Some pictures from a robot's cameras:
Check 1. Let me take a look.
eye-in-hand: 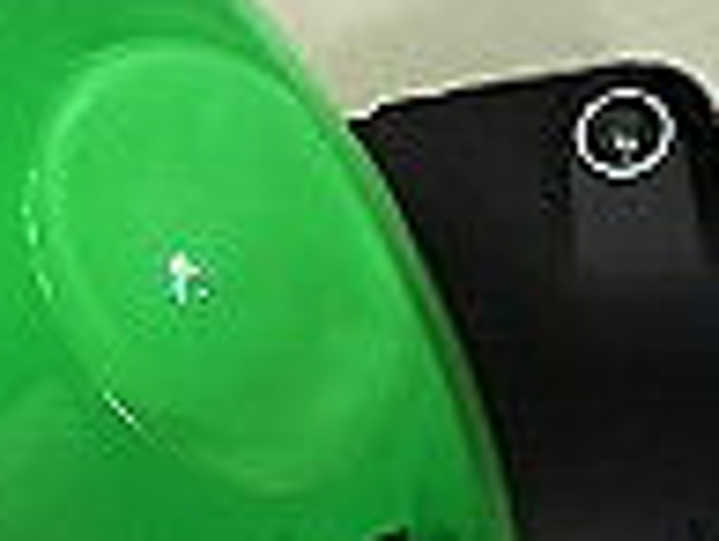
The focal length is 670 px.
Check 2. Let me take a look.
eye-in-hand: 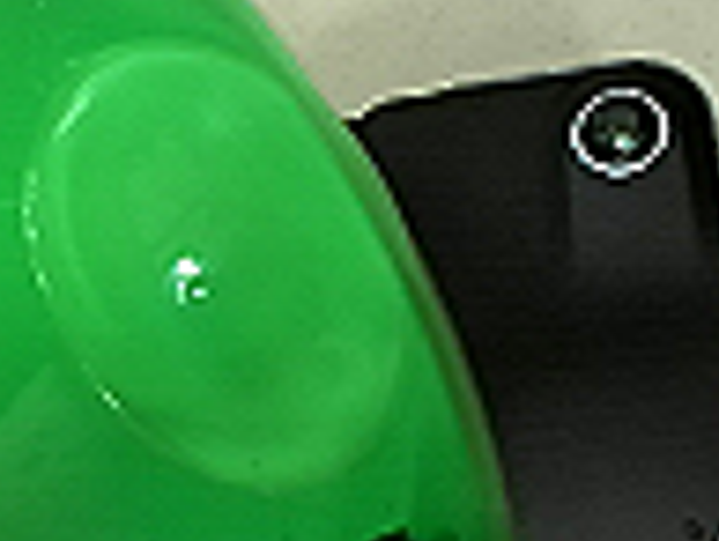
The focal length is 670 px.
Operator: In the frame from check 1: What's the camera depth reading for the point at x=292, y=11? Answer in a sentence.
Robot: The scene depth at the point at x=292, y=11 is 826 millimetres.
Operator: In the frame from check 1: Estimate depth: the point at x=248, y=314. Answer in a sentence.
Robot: The point at x=248, y=314 lies at roughly 169 millimetres from the camera.
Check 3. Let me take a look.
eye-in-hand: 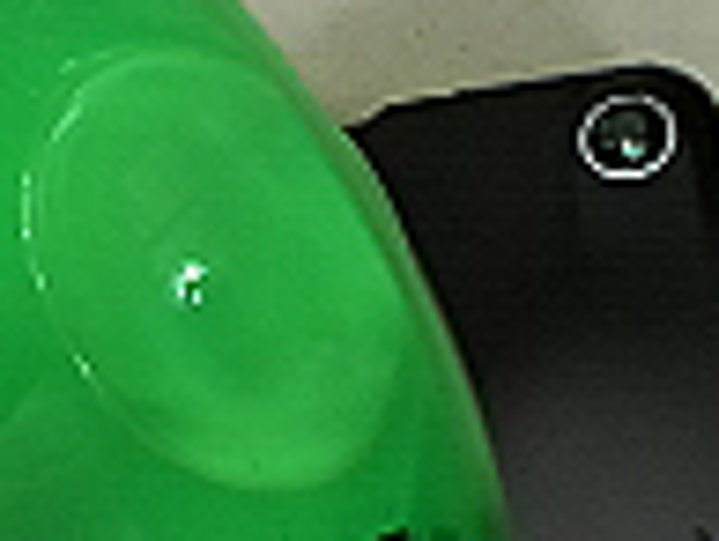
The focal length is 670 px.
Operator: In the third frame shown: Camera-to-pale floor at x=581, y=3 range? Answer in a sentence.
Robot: The pale floor at x=581, y=3 lies at roughly 715 millimetres from the camera.
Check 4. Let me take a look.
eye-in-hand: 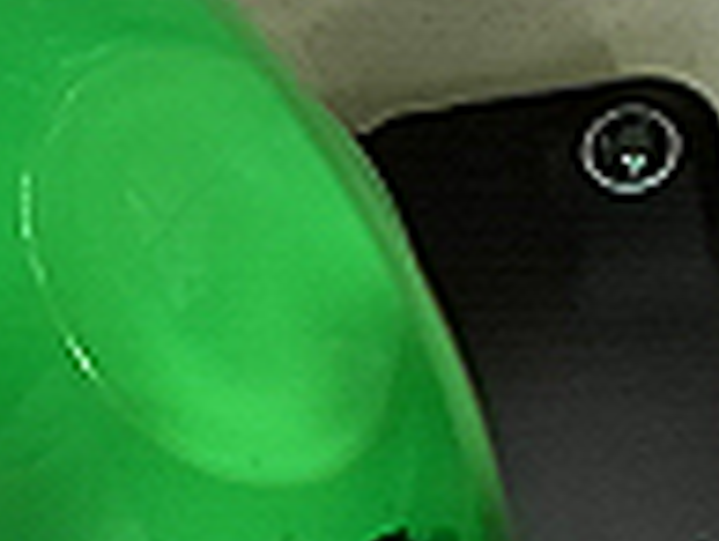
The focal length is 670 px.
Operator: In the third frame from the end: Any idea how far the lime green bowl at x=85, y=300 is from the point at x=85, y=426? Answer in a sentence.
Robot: The distance from the lime green bowl at x=85, y=300 to the point at x=85, y=426 is 36 millimetres.
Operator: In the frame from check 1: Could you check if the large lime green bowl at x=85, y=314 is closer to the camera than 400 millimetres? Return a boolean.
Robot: True
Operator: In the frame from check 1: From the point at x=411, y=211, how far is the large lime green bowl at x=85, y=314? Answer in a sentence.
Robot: The large lime green bowl at x=85, y=314 lies at a distance from the point at x=411, y=211 of about 295 millimetres.
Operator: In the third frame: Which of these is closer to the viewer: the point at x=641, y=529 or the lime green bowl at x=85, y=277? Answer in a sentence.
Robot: Comparing the point at x=641, y=529 with the lime green bowl at x=85, y=277, the nearer to the camera is the lime green bowl at x=85, y=277.
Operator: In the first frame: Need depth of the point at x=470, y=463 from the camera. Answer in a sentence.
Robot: The distance from the camera to the point at x=470, y=463 is 109 millimetres.
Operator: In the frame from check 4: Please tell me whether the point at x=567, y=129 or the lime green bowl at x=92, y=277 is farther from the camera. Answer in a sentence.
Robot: Of the point at x=567, y=129 and the lime green bowl at x=92, y=277, the one sitting further away is the point at x=567, y=129.
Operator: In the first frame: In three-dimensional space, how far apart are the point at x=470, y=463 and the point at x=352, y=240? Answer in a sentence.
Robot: The straight-line distance between the point at x=470, y=463 and the point at x=352, y=240 is 57 millimetres.
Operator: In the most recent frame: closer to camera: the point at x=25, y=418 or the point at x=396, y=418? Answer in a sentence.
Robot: Of the point at x=25, y=418 and the point at x=396, y=418, the one in front from the camera's view is the point at x=396, y=418.
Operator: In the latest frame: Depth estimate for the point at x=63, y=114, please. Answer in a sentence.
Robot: The distance from the camera to the point at x=63, y=114 comes out to 175 millimetres.
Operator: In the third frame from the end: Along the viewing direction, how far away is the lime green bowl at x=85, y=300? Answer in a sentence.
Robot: Relative to the camera, the lime green bowl at x=85, y=300 sits at a depth of 186 millimetres.
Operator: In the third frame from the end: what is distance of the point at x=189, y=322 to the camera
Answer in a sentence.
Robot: The z-distance from the camera to the point at x=189, y=322 is 176 millimetres.
